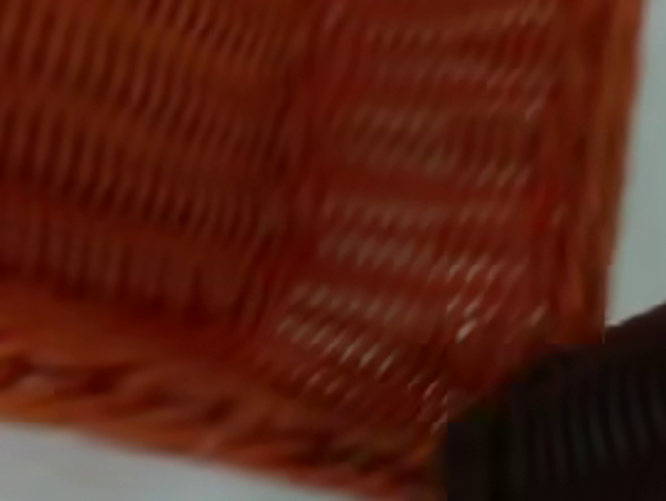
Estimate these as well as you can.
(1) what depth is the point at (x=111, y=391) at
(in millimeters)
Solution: About 244 millimeters.
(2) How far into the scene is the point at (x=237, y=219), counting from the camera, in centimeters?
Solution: About 36 centimeters.
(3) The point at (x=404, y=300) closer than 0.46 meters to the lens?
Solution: Yes.
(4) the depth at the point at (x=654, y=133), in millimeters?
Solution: About 480 millimeters.
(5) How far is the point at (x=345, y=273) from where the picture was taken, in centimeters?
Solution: About 36 centimeters.
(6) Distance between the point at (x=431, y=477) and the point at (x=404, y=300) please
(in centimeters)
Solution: About 7 centimeters.
